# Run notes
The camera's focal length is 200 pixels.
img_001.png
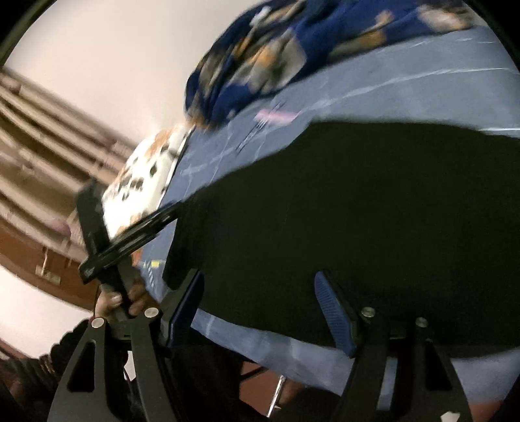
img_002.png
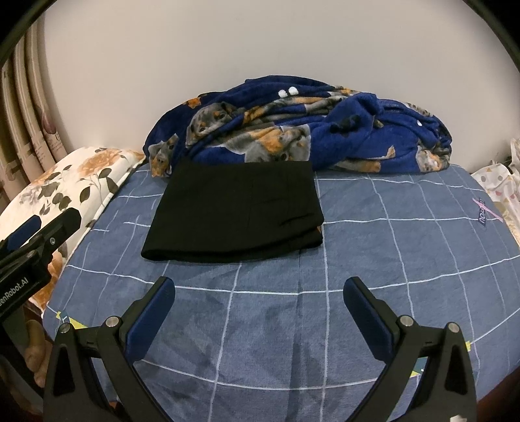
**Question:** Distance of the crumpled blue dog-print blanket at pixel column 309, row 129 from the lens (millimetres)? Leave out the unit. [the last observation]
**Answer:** 365

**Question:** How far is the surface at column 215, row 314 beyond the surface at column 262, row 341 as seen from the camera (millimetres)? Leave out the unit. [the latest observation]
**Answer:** 31

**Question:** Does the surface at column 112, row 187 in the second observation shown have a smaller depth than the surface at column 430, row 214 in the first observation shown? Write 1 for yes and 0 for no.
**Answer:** 0

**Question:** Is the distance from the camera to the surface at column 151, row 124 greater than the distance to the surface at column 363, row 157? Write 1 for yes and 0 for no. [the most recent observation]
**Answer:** 1

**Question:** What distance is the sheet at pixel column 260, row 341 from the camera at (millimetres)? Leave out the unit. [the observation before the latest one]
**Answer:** 174

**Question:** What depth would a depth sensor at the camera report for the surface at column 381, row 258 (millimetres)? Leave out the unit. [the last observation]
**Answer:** 255

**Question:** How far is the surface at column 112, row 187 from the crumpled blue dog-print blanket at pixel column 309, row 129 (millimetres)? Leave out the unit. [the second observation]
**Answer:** 560

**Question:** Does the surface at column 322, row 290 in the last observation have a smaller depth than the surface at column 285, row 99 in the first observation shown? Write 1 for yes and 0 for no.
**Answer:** 1

